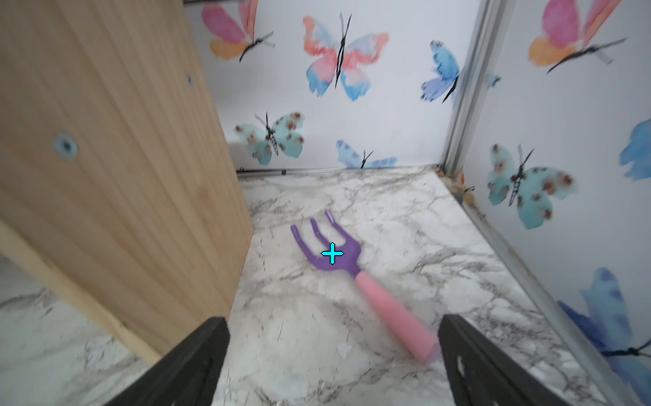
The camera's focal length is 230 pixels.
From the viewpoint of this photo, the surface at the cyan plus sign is 12.2 inches away.
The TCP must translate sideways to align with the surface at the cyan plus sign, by 0.2 inches to the right.
